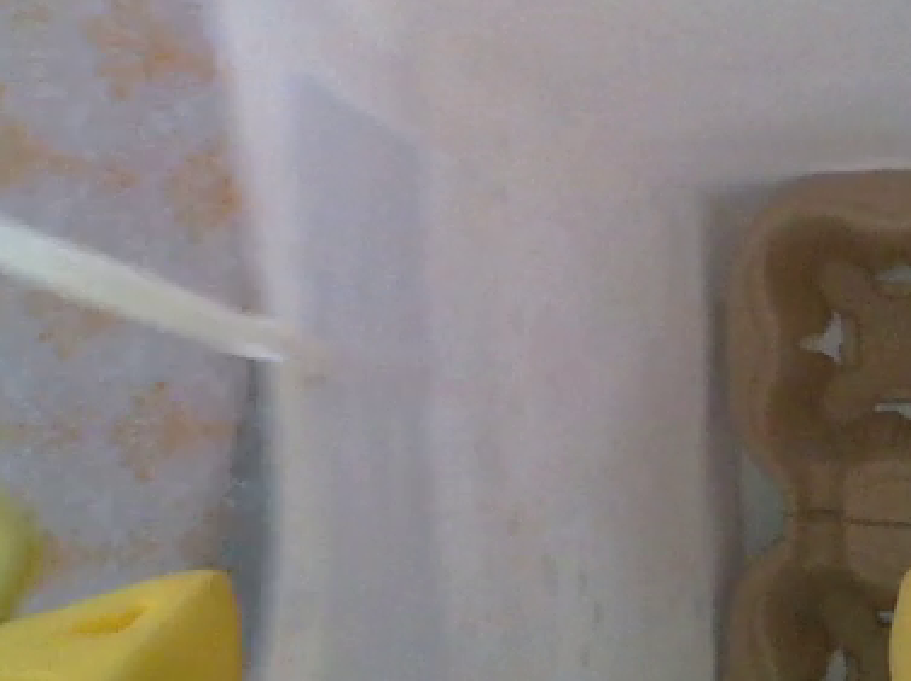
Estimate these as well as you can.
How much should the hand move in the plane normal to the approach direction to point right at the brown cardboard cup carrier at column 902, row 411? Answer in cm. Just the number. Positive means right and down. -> 11.1, 10.8
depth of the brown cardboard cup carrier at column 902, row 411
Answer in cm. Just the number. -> 30.8
